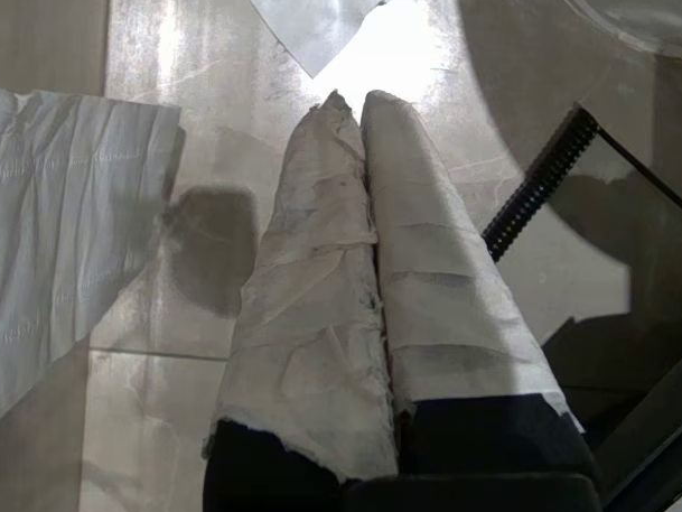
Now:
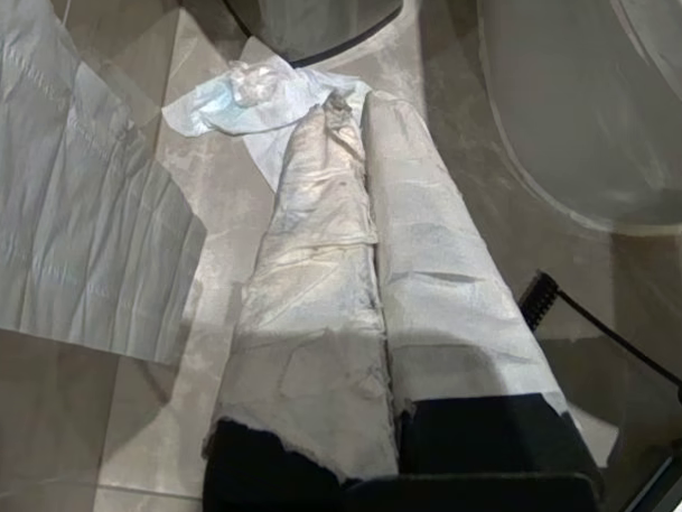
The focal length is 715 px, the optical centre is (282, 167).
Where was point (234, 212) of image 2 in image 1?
[215, 42]
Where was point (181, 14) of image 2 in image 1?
out of view
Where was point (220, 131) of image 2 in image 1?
out of view
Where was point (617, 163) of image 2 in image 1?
out of view
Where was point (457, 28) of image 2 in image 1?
out of view
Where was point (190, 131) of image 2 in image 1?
out of view
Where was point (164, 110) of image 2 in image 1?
out of view
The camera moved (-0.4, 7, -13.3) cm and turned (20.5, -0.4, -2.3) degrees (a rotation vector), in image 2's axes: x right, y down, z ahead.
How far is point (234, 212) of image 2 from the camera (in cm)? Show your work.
Match in image 1: (215, 42)
Lens distortion: small
Without the rotation = (215, 42) rotated by (-20.5, 0.4, 2.3) degrees = (220, 298)
Shift in y = 298 - 212 = 86 px
Pixels from centre = 298 - 167 = 131 px
Depth = (focal length * move down - pixels from centre * move ahead) / shift = (715 * 7 - 131 * (-13.3)) / 86 = (5005 - (-1742.3)) / 86 = 6747.3 / 86 = 78.5 cm
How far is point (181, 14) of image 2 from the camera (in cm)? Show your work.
Match in image 1: out of view, so can't triangulate
Depth ~ 85.6 cm
